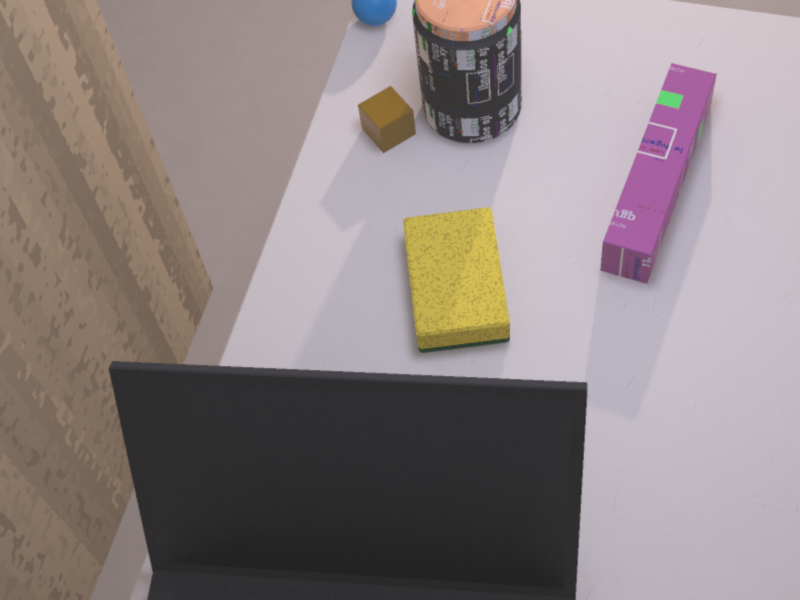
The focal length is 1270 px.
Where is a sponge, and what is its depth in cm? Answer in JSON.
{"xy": [456, 280], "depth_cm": 100.9}
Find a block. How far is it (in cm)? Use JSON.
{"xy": [387, 119], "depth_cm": 109.2}
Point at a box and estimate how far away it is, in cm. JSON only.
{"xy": [657, 174], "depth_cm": 102.8}
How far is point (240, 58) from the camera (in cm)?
219.3
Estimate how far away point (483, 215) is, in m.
1.04
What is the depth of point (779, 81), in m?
1.12
